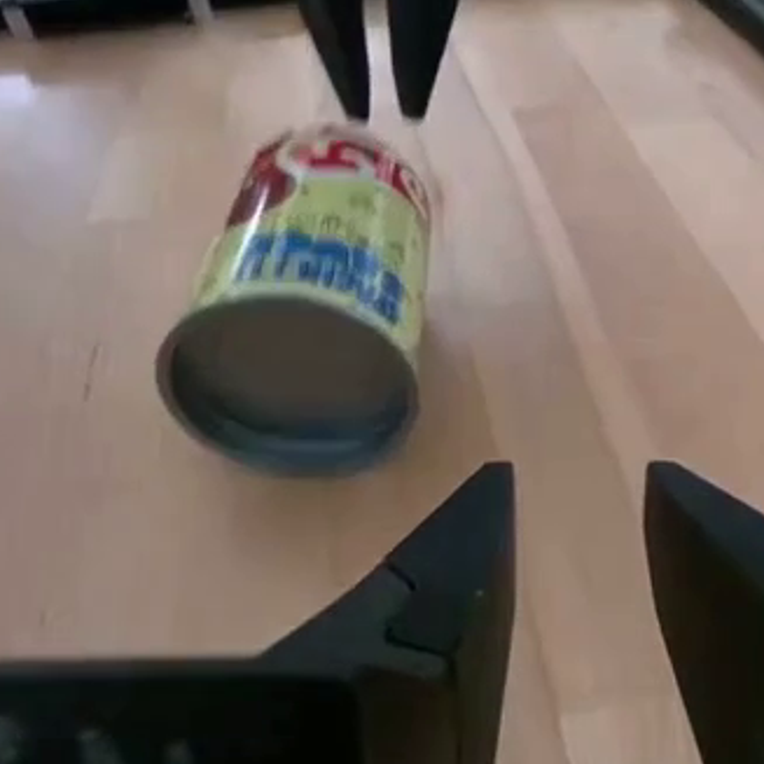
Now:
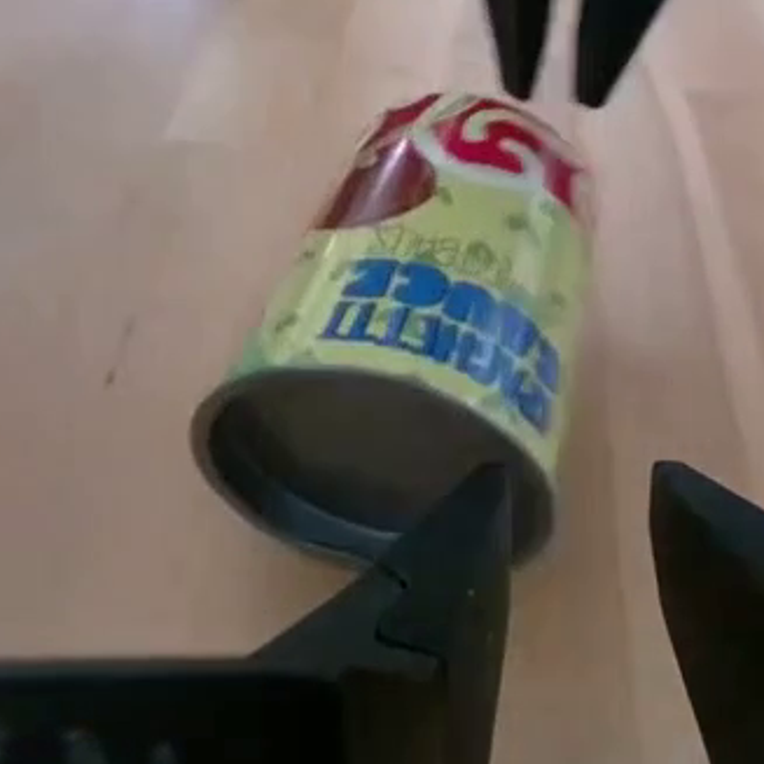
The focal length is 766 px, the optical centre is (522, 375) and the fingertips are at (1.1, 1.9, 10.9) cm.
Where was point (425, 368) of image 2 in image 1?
[304, 289]
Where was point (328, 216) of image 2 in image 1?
[227, 221]
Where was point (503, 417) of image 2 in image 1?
[361, 312]
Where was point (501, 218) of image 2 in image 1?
[345, 199]
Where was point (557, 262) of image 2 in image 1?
[392, 224]
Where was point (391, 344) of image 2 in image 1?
[278, 279]
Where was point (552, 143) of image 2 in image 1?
[384, 149]
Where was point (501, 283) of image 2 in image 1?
[350, 237]
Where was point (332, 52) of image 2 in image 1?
[216, 133]
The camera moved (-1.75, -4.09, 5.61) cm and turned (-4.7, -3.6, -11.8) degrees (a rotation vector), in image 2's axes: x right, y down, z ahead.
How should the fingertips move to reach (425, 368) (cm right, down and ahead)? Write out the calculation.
Same point in image 1: (304, 289)
Lens distortion: small
Corrected for the turn = (304, 289) rotated by (4.7, 3.6, 11.8) degrees = (381, 189)
Shift in y = 189 - 368 = -179 px
Pixels from centre = 189 - 375 = -186 px
Depth = (focal length * move down - pixels from centre * move ahead) / shift = (766 * (-4.09) - (-186) * 5.61) / (-179) = (-3132.94 - (-1043.46)) / (-179) = -2089.48 / (-179) = 11.7 cm
Right of the camera = (x - centre x) * depth / focal length = (425 - 522) * 11.7 / 766 = -1.5 cm
Down from the camera = (y - centre y) * depth / focal length = (368 - 375) * 11.7 / 766 = -0.1 cm
Offset = (right, down, depth) - fingertips = (-1.5, -0.1, 11.7) - (1.1, 1.9, 10.9) = (-2.6, -2.0, 0.8) cm
Would closing now pinch that exact spot? maybe
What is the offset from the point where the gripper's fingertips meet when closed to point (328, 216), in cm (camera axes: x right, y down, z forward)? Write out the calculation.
Same point in image 1: (227, 221)
Lens distortion: small
Corrected for the turn = (227, 221) rotated by (4.7, 3.6, 11.8) degrees = (319, 106)
Shift in y = 106 - 216 = -110 px
Pixels from centre = 106 - 375 = -269 px
Depth = (focal length * move down - pixels from centre * move ahead) / shift = (766 * (-4.09) - (-269) * 5.61) / (-110) = (-3132.94 - (-1509.09)) / (-110) = -1623.85 / (-110) = 14.8 cm
Right of the camera = (x - centre x) * depth / focal length = (328 - 522) * 14.8 / 766 = -3.7 cm
Down from the camera = (y - centre y) * depth / focal length = (216 - 375) * 14.8 / 766 = -3.1 cm
Offset = (right, down, depth) - fingertips = (-3.7, -3.1, 14.8) - (1.1, 1.9, 10.9) = (-4.8, -5.0, 3.9) cm
Would closing now pinch that exact spot? no
